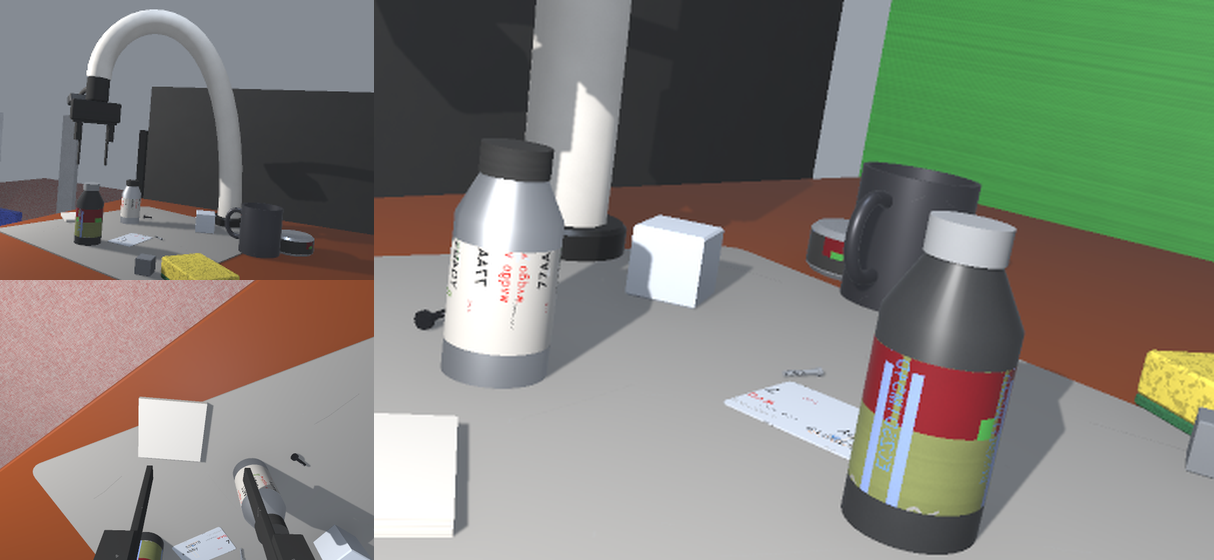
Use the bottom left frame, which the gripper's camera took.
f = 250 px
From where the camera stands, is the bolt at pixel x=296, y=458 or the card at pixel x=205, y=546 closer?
The bolt
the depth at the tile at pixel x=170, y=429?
12 inches
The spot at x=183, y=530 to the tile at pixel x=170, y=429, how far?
7 inches
